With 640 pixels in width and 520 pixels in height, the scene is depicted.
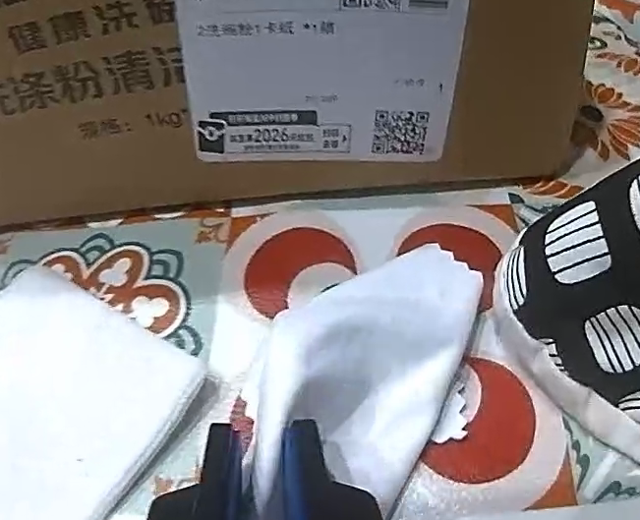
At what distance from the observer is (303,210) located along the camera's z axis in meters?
0.192

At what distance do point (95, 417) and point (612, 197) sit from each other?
0.431ft

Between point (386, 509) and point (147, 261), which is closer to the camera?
point (386, 509)

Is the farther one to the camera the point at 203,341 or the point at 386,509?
the point at 203,341

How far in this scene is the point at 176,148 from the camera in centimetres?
17.4

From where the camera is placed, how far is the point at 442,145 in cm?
17.7

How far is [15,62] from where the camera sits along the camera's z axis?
0.145m

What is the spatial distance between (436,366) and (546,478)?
3.9 centimetres

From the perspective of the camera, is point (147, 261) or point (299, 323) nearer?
point (299, 323)

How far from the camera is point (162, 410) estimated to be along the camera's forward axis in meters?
0.143

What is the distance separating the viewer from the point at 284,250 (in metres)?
0.182

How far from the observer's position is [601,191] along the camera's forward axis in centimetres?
11.9

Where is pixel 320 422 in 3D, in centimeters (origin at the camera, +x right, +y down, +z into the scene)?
(0.1, 3.7, 13.5)

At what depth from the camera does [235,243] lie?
18.6 centimetres

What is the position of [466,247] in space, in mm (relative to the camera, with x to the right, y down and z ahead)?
(44, -4, 177)

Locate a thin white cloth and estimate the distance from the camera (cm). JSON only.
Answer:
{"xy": [378, 350], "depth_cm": 14.3}

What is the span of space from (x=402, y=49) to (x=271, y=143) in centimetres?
4.7

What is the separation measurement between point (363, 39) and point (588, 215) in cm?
7.1
